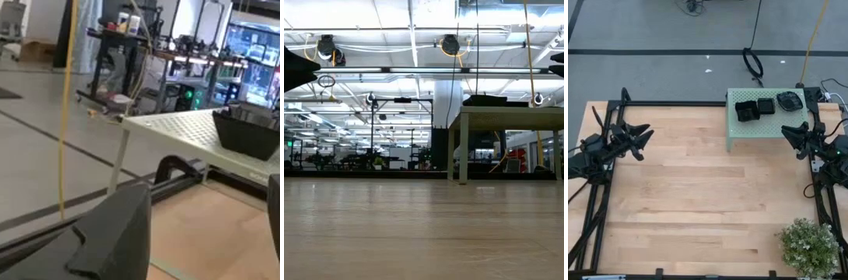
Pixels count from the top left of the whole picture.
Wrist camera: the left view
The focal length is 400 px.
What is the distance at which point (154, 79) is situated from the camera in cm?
526.8

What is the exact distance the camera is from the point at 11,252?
41.5 cm

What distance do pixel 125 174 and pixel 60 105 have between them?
1902mm

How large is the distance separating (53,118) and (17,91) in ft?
3.190

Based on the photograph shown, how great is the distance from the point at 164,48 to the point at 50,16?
1.857m

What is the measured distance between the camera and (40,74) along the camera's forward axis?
233.97 inches

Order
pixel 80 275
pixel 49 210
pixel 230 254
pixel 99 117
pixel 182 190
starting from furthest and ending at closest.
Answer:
pixel 99 117, pixel 49 210, pixel 182 190, pixel 230 254, pixel 80 275

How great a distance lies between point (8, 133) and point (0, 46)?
2988 mm

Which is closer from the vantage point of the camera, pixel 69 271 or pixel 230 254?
pixel 69 271

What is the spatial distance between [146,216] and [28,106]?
4.400 m

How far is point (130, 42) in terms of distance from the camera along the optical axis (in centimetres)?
468.6

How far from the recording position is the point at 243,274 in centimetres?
49.1

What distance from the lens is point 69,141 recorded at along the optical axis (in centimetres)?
354.3

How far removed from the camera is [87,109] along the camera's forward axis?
4.743 metres

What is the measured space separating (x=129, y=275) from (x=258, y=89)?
5266 millimetres

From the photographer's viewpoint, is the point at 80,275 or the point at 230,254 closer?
the point at 80,275

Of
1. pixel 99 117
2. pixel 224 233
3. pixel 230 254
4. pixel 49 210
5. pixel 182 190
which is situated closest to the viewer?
pixel 230 254

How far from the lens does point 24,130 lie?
3.554 m

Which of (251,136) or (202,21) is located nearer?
(251,136)

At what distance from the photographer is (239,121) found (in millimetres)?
421

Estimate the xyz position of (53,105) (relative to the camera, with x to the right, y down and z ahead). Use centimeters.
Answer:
(-97.9, -40.5, 461.3)

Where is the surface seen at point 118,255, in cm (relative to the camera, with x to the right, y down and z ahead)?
(-0.4, 2.0, 7.0)

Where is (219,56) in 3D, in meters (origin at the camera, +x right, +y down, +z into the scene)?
(1.004, -1.048, 4.923)
